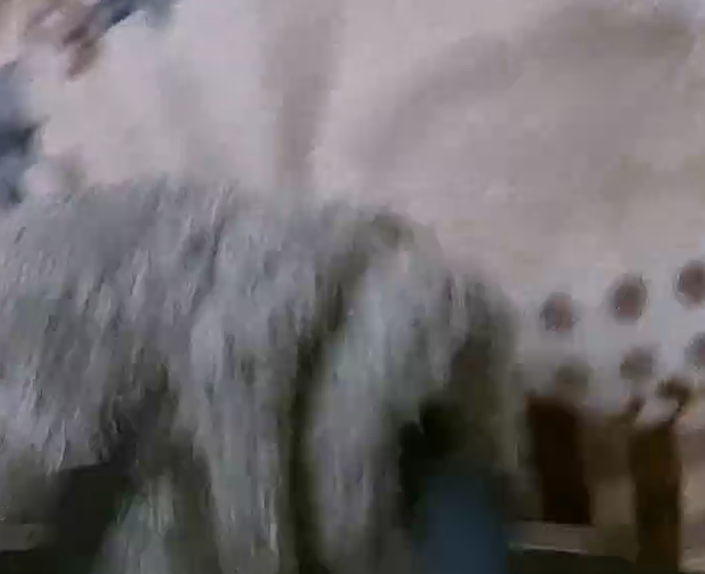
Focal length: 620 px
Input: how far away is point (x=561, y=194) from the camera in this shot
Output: 14.4cm
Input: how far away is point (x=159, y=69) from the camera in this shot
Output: 19.5cm
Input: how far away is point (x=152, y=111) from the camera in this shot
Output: 20.0cm
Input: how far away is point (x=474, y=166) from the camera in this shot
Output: 15.3cm
